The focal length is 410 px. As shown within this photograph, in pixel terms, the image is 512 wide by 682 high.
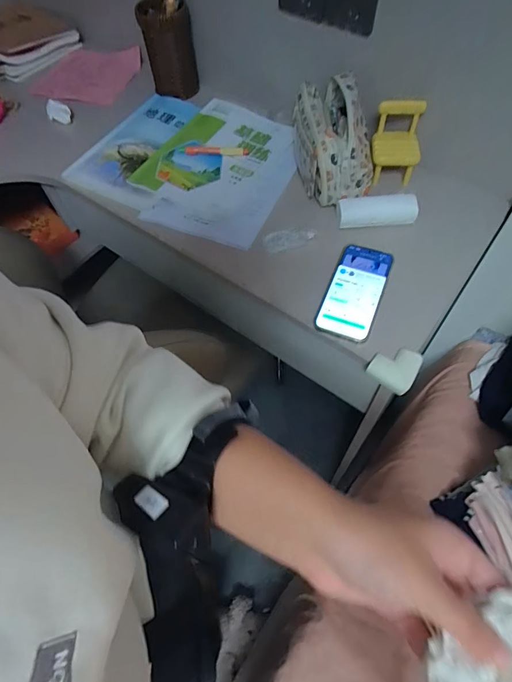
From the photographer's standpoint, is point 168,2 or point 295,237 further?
point 168,2

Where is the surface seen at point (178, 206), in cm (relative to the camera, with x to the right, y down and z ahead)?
(-13.4, -23.3, 70.8)

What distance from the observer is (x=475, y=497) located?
674 millimetres

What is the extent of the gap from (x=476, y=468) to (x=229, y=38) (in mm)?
929

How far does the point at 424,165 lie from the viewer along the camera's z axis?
2.441 ft

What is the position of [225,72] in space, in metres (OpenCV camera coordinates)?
(-0.066, -0.575, 0.875)

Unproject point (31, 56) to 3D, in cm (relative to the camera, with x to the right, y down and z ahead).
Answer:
(-51.2, -64.9, 93.1)

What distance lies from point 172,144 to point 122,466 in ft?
2.20

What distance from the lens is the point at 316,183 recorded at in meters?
0.66

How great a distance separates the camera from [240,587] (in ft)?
3.55

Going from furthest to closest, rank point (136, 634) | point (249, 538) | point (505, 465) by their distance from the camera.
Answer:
point (505, 465)
point (136, 634)
point (249, 538)

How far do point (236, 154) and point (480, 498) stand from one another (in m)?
0.73

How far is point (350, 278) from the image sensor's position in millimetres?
606

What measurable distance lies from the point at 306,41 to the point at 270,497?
2.522 feet

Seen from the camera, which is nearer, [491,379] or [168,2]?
[168,2]

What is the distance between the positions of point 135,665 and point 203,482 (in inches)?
5.47

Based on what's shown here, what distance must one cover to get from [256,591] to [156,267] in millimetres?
870

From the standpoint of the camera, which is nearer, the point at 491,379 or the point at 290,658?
the point at 290,658

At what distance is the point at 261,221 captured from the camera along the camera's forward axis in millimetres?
677

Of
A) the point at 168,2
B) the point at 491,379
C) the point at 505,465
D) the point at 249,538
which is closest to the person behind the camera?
the point at 249,538

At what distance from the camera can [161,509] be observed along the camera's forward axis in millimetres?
252

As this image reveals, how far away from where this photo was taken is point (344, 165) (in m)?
0.62

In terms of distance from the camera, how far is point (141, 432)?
28.2 centimetres
